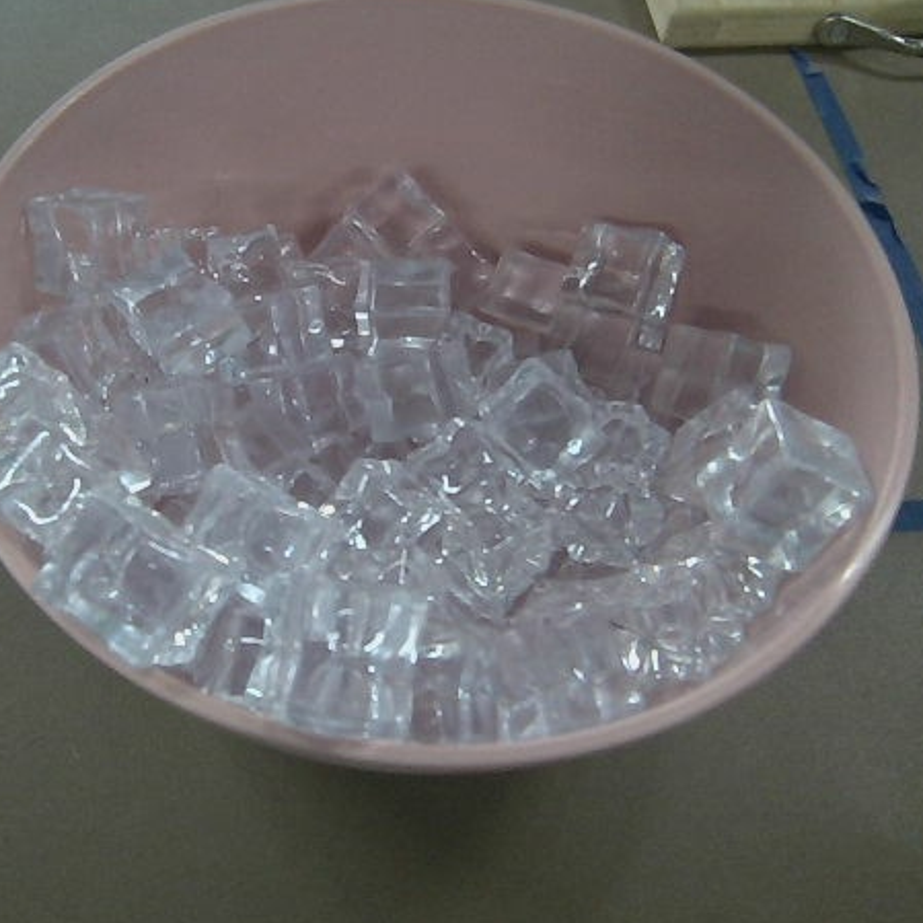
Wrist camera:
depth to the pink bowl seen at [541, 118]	10.3 in
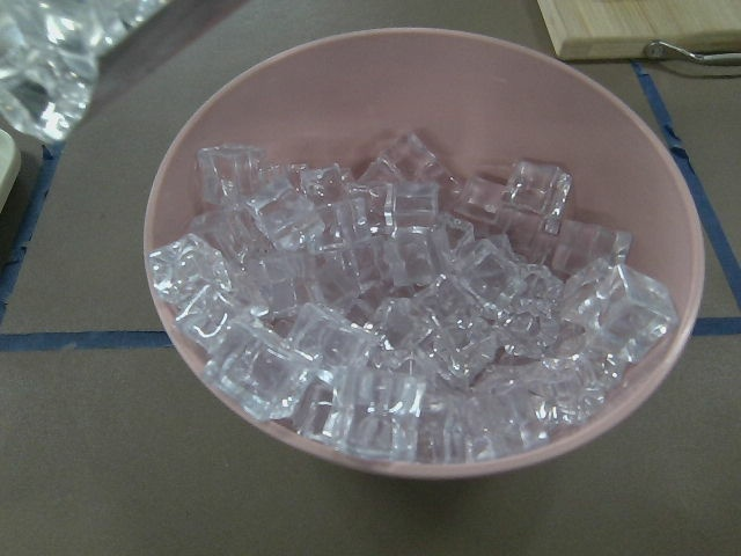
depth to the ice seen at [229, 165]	9.2 in
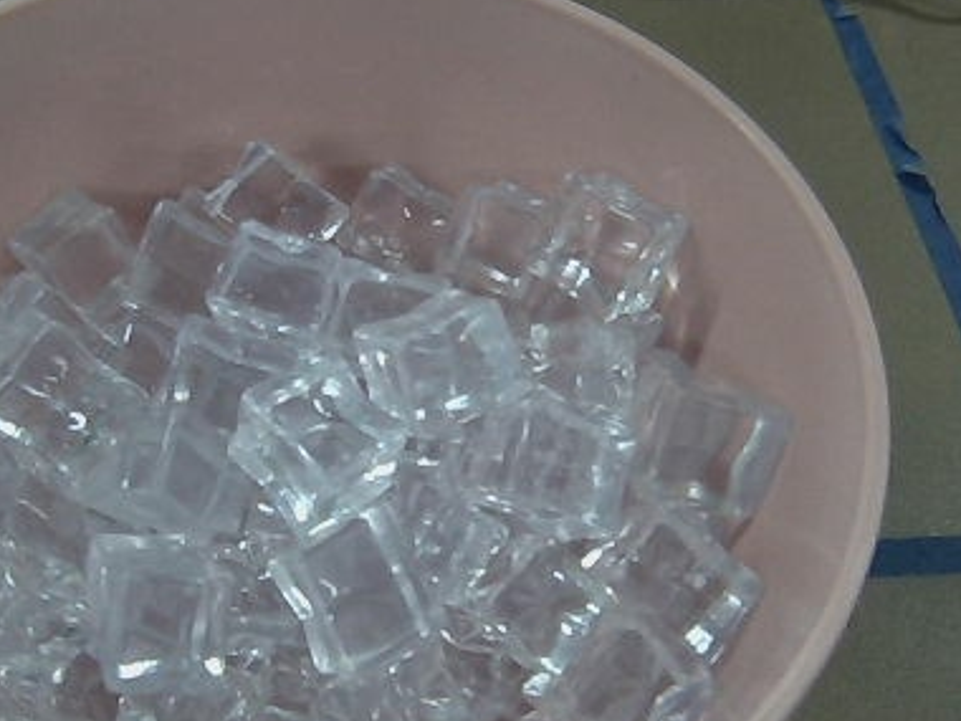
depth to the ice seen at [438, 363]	8.9 in
